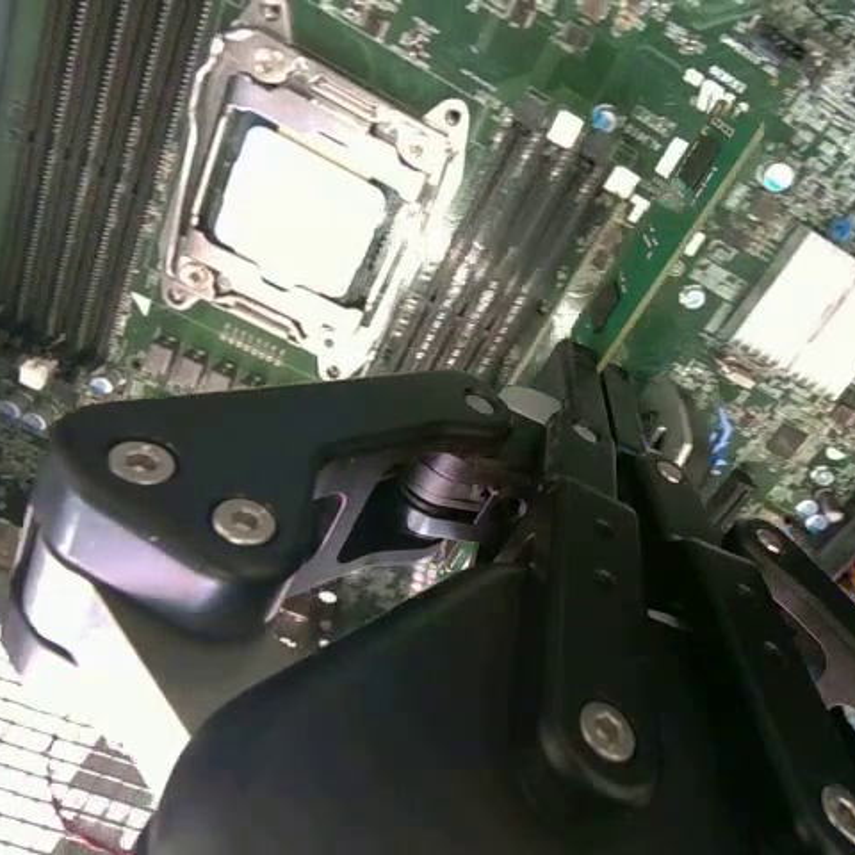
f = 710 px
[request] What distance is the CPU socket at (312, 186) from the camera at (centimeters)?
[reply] 21 cm
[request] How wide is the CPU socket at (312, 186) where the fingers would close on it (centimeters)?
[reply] 8 cm
